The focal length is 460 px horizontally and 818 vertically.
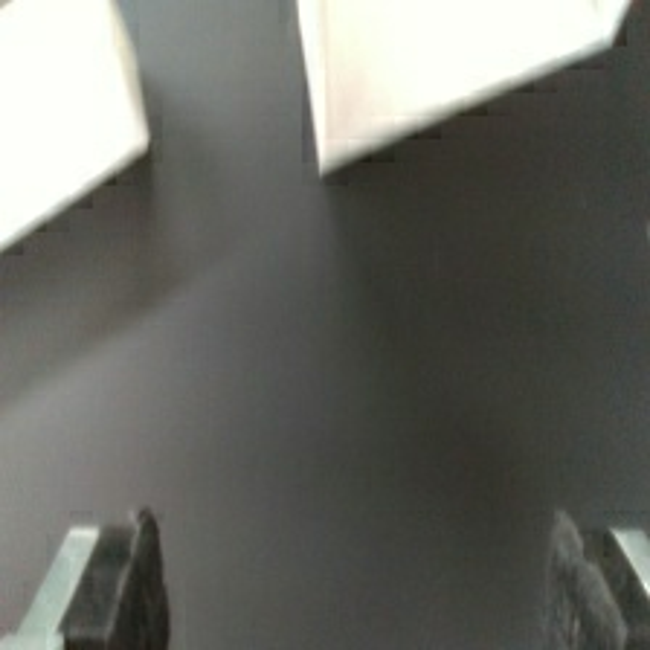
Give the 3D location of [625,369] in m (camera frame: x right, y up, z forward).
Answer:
(0.089, -0.008, 0.138)

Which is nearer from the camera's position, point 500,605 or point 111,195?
point 500,605

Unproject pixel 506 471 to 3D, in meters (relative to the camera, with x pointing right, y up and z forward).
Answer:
(0.052, -0.025, 0.135)

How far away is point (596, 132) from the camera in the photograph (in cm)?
15.3

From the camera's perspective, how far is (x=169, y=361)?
0.146 metres

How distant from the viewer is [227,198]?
0.156 meters

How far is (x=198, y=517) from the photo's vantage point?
0.443ft

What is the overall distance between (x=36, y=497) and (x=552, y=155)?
0.175 meters

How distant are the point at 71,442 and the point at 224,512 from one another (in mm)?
50

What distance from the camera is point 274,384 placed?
143 mm

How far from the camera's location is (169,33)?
0.170 m

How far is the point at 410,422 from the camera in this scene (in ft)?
0.456

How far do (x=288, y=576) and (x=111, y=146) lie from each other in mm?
96

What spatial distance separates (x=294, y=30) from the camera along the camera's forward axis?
16.7 centimetres

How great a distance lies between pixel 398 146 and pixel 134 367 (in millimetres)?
96

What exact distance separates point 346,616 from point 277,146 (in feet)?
0.293

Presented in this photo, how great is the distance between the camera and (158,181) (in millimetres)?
159

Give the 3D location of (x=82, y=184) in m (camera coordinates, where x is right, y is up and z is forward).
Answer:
(-0.083, 0.026, 0.154)

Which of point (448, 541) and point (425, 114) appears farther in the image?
point (425, 114)

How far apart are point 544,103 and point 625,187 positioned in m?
0.030
